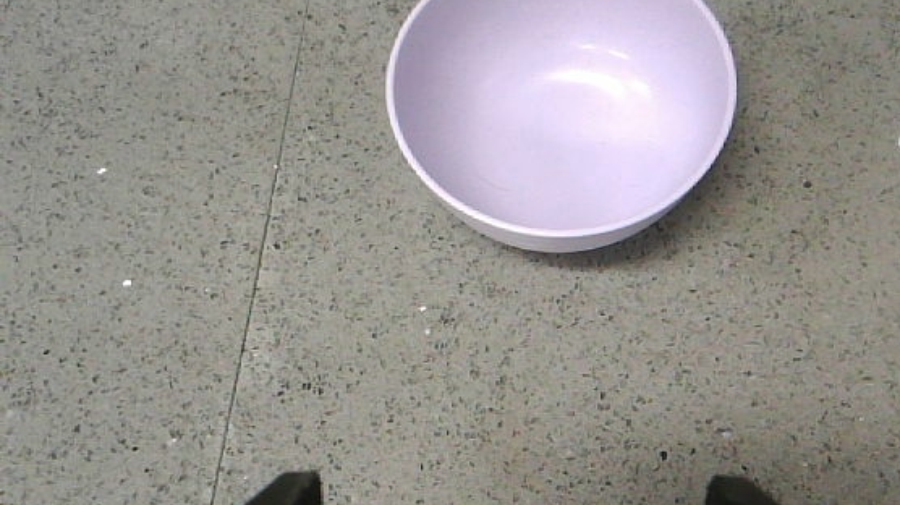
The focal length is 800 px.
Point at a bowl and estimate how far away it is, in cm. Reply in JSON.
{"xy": [562, 99], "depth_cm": 36.0}
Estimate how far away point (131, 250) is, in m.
0.355
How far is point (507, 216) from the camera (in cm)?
33.6
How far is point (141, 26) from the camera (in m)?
0.397
